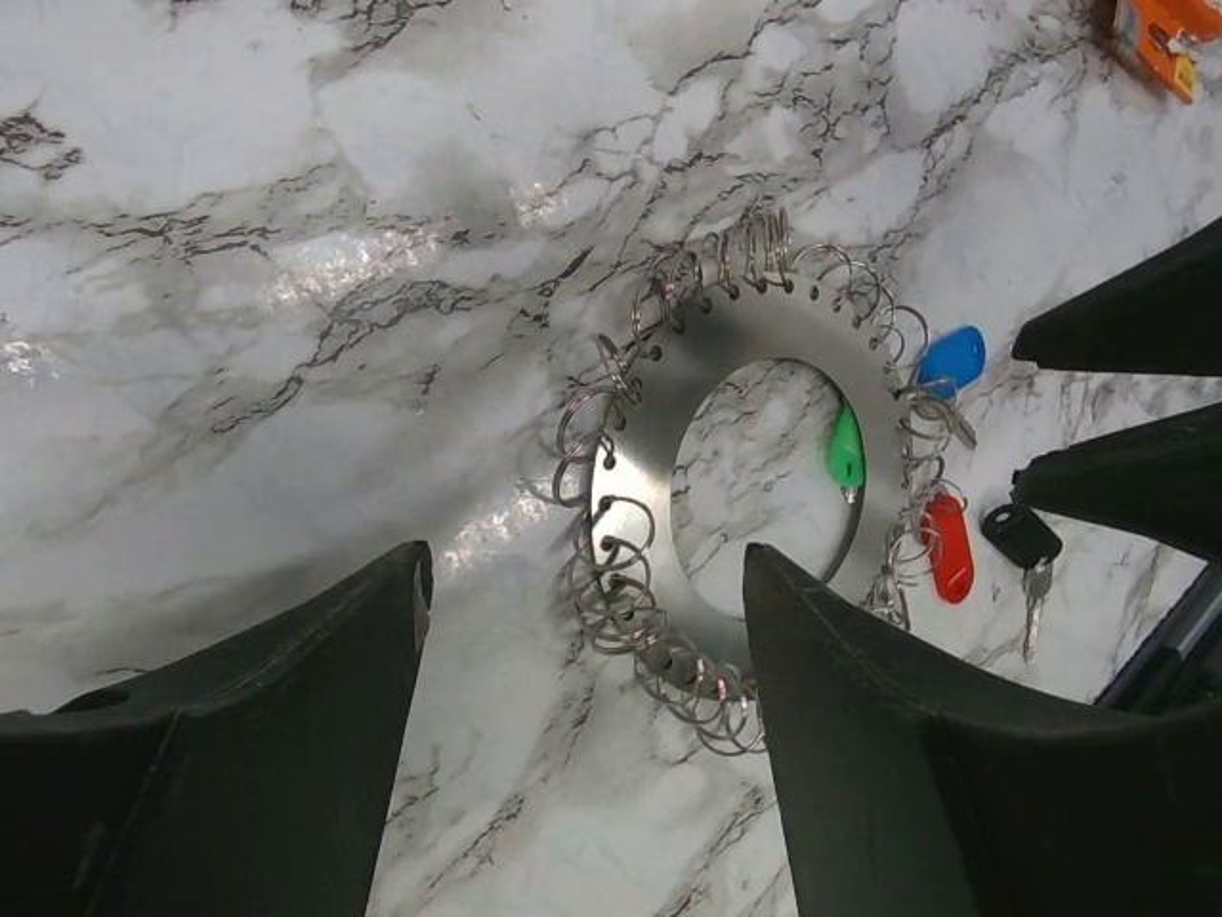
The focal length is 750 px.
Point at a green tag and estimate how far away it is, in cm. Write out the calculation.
Pixel: (846, 457)
Endpoints: (845, 404), (845, 488)
Size in the image = 488 - 404 = 84 px
Real size: about 3.0 cm
Distance = focal length * real size / size in the image = 750 * 3.0 / 84 = 26.8 cm
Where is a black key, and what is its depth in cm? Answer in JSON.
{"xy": [1012, 526], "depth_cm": 32.1}
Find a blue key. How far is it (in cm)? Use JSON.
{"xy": [951, 363], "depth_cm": 29.2}
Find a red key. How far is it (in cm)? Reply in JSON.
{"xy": [944, 514], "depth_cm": 30.2}
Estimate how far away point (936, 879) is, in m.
0.07
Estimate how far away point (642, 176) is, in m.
0.21
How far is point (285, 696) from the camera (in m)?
0.09
